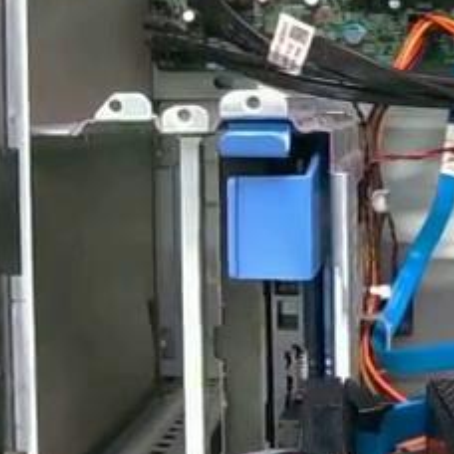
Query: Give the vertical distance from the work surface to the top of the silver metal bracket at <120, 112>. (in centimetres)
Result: It reaches 16.2 cm.
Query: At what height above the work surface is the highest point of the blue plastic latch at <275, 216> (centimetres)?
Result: Its top is 16.6 cm up.
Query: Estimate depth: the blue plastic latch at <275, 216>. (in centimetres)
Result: 20.1 cm or so.
